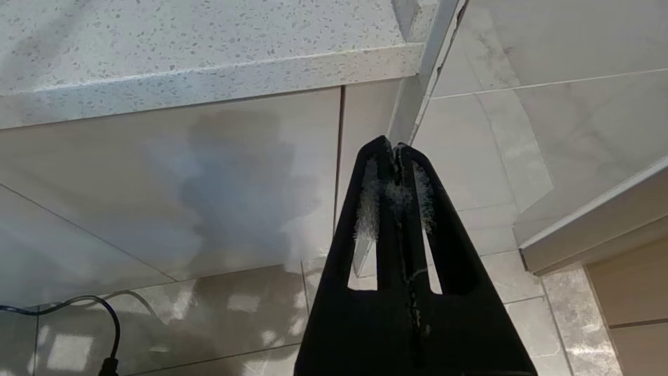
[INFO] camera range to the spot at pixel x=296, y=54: 296 mm
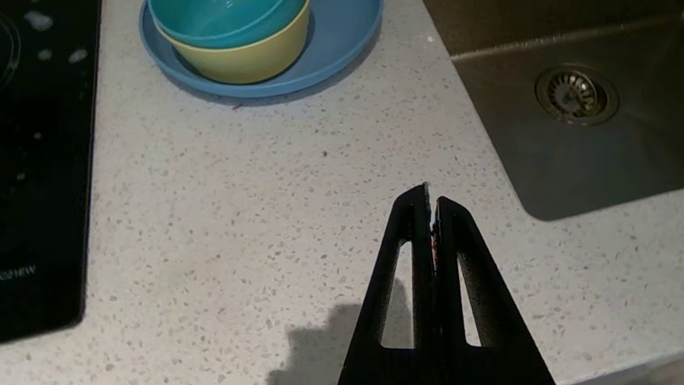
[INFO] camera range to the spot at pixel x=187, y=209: 319 mm
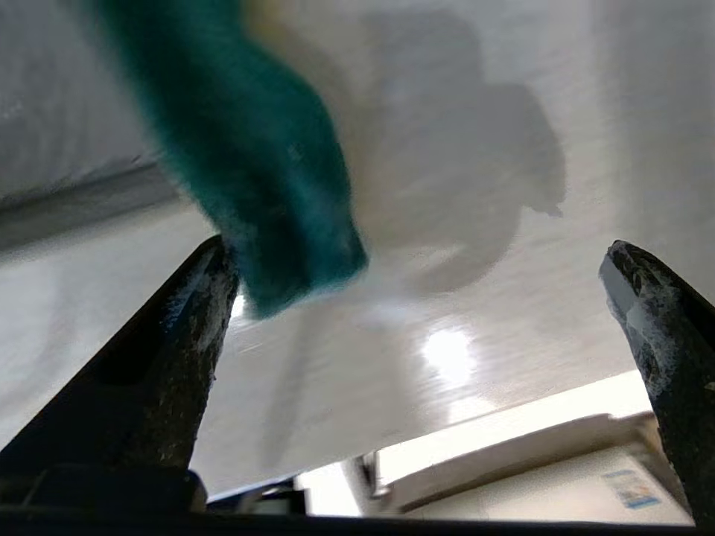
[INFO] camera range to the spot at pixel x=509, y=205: 137 mm
